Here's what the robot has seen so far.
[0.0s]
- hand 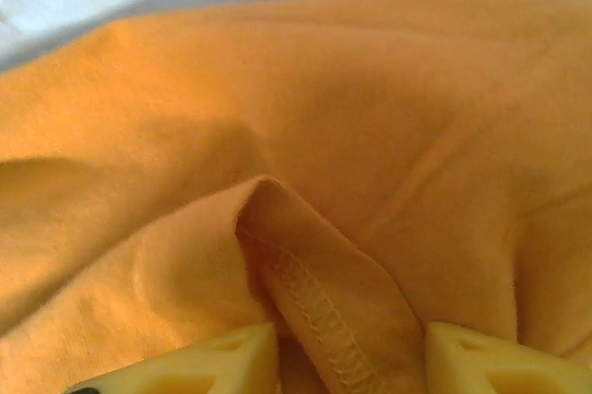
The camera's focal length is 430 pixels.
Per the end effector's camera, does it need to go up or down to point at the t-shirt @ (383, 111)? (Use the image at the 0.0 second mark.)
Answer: Up
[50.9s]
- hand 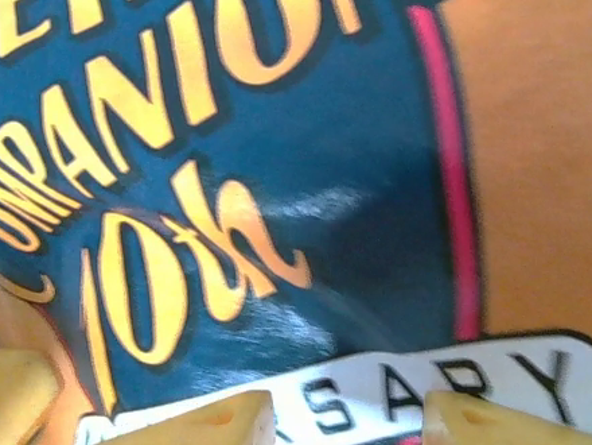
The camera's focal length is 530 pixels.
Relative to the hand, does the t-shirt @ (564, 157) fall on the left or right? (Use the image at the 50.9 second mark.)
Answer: Right
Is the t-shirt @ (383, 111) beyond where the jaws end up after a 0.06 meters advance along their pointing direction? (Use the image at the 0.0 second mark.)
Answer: No
